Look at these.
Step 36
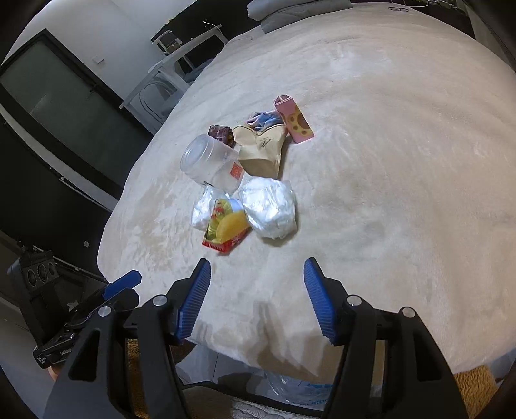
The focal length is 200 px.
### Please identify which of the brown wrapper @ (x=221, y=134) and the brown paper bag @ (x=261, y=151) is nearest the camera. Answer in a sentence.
The brown paper bag sits closer.

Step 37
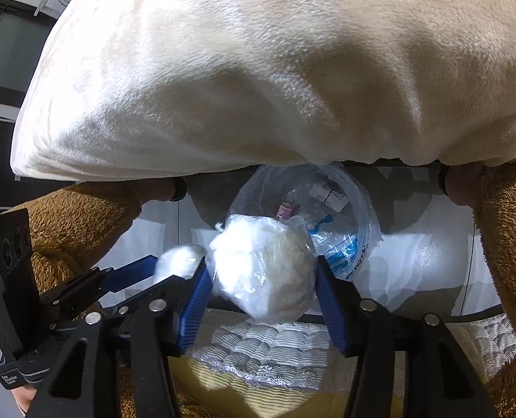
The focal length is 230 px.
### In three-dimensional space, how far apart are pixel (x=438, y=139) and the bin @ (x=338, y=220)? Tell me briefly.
Approximately 38.0 cm.

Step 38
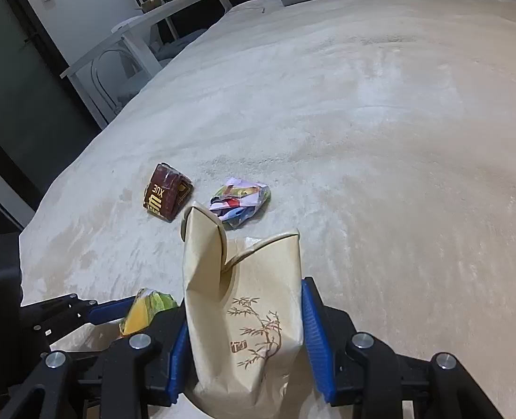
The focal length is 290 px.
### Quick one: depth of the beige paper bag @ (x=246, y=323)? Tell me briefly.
9.9 cm, roughly.

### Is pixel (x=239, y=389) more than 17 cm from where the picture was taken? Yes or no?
No

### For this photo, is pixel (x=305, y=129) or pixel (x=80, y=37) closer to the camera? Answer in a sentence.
It looks like pixel (x=305, y=129) is nearer.

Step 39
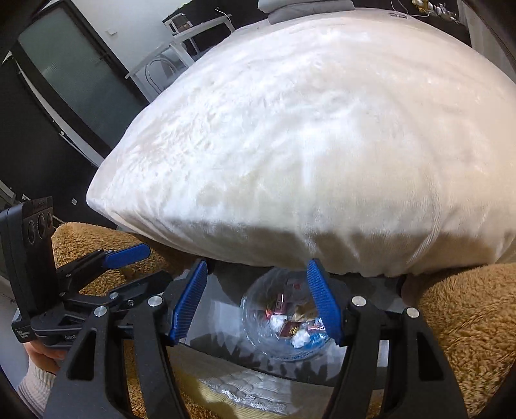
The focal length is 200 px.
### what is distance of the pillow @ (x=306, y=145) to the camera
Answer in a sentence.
The camera is 19.5 cm from the pillow @ (x=306, y=145).

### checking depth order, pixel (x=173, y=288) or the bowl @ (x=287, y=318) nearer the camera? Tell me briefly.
pixel (x=173, y=288)

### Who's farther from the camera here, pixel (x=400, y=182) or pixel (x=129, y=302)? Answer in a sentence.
Pixel (x=400, y=182) is the more distant one.

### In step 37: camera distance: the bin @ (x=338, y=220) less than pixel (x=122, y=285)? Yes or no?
No

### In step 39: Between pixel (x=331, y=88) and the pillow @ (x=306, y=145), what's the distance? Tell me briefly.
10.8 cm

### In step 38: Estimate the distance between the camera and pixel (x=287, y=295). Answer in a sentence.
The camera is 10.8 cm from pixel (x=287, y=295).

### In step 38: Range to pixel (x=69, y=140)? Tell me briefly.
Approximately 131.7 cm.

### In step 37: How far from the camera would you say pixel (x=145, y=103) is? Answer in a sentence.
I'd say 9.0 cm.

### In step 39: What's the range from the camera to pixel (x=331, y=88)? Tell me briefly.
Somewhere near 21.3 cm.

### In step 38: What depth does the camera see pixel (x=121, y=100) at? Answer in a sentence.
Pixel (x=121, y=100) sits about 139.4 cm away.

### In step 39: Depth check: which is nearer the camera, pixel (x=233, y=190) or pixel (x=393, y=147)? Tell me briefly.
Pixel (x=393, y=147), it seems.

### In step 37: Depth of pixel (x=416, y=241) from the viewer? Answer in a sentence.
The depth is 39.7 cm.

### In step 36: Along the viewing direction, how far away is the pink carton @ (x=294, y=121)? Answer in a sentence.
It's roughly 21.8 cm from the lens.

